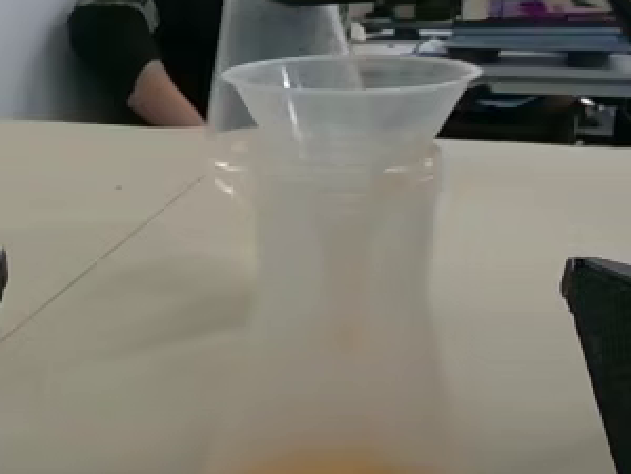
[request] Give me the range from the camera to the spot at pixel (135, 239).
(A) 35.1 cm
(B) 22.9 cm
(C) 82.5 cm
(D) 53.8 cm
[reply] D
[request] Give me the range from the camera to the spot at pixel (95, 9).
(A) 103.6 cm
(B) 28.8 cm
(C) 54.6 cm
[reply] A
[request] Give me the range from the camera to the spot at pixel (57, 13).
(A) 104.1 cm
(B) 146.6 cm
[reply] A
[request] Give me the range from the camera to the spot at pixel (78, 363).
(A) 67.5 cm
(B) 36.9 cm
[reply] B
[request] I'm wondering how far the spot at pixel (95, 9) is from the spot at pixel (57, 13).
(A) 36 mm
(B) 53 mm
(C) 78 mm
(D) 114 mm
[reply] B
